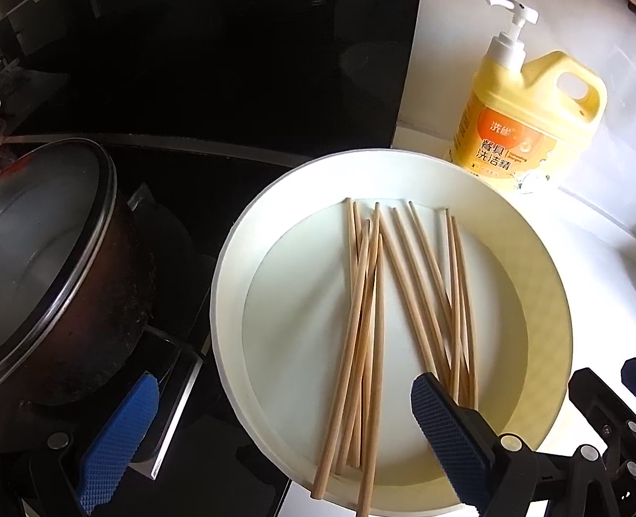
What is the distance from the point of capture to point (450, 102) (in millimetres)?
329

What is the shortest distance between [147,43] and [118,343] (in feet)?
1.071

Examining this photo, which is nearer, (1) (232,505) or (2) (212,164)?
(1) (232,505)

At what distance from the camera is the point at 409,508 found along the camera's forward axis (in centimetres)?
13.9

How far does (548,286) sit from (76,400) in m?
0.401

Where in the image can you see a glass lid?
[24,270]

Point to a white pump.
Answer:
(509, 48)

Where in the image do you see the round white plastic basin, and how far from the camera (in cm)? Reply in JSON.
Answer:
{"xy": [547, 333], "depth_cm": 22.6}

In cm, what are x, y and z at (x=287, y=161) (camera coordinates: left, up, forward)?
(3.5, 11.6, 37.1)

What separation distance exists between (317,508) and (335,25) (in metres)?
0.396

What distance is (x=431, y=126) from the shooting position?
366mm

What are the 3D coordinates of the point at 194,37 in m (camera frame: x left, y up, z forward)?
(0.120, 0.234, 0.259)

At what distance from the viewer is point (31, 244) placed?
207mm

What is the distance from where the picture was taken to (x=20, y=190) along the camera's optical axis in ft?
0.595

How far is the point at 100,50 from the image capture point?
0.909ft

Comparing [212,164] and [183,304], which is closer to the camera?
[183,304]

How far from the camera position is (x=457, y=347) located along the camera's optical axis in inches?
9.18

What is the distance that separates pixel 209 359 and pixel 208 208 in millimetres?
170

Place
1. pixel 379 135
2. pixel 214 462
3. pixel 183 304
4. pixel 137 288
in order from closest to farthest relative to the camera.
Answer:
pixel 137 288
pixel 214 462
pixel 183 304
pixel 379 135

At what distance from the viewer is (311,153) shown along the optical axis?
361 millimetres
